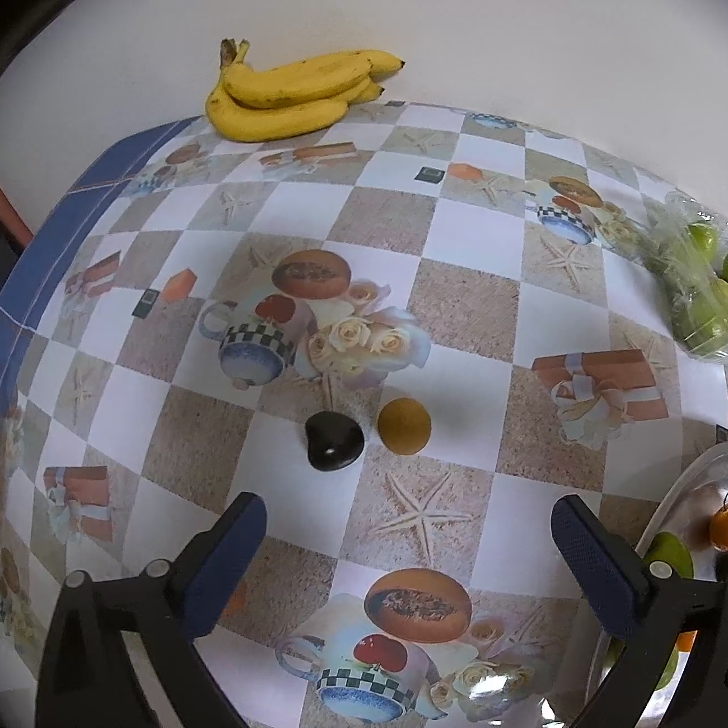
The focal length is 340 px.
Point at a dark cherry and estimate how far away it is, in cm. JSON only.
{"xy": [333, 440], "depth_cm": 15.1}
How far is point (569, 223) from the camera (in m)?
0.225
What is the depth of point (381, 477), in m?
0.166
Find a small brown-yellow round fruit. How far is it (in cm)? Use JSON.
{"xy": [404, 426], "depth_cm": 16.0}
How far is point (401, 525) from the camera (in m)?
0.159
